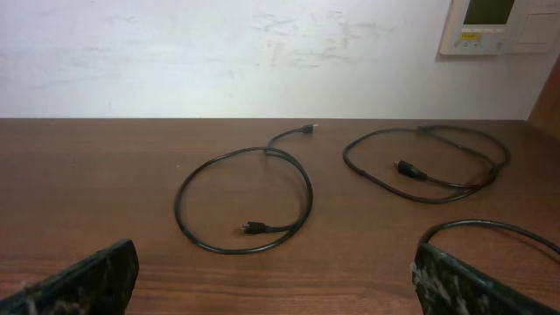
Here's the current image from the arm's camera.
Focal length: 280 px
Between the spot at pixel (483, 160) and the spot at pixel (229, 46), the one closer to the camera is the spot at pixel (483, 160).
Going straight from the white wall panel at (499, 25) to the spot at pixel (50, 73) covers 88.5cm.
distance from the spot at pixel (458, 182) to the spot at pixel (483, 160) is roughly 10.0cm
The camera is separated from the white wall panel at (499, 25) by 52.9cm.
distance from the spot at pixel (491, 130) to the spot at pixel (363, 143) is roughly 28.7cm
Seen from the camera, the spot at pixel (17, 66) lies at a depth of 56.6cm.
